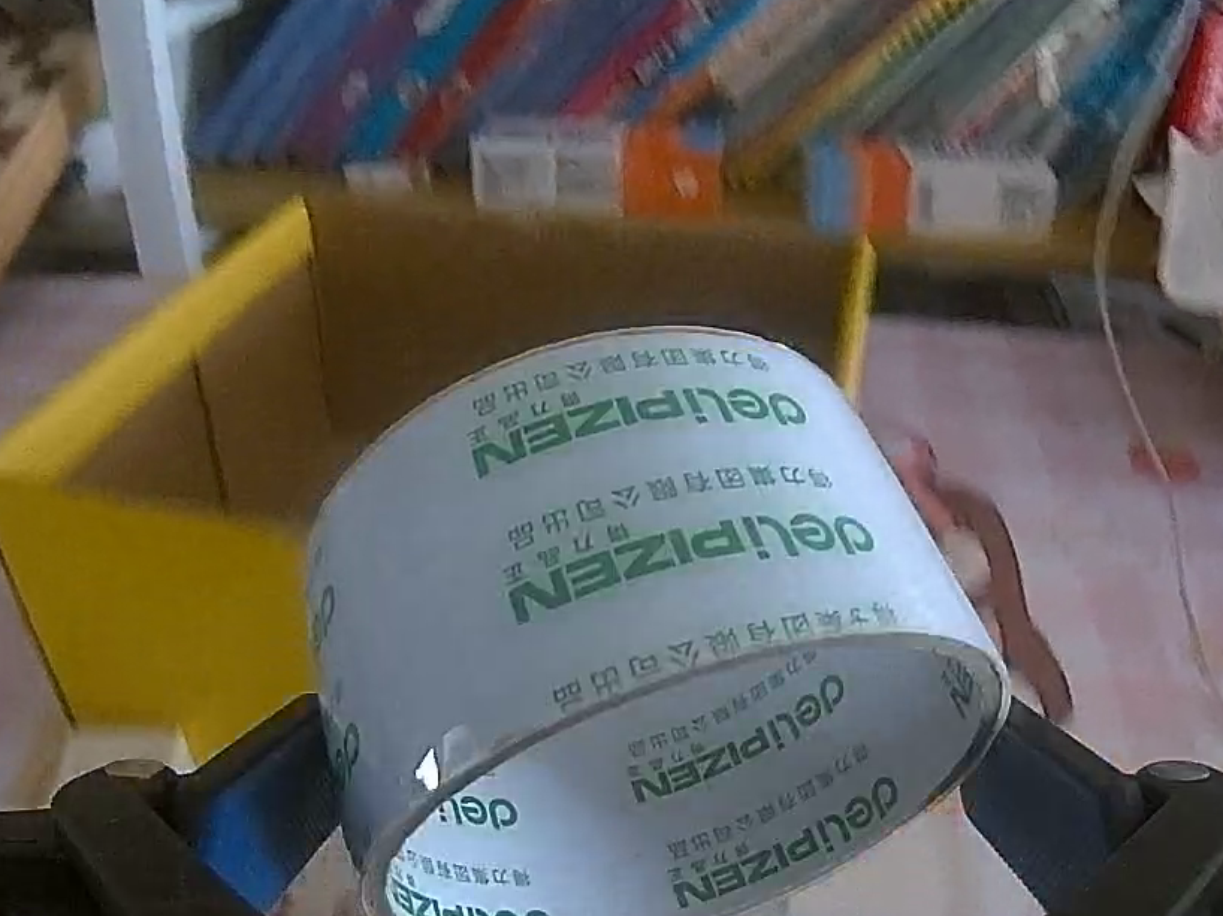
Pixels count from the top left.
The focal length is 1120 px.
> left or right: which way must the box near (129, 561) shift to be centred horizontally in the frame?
right
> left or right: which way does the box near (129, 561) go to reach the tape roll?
right
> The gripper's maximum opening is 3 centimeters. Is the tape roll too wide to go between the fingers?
yes
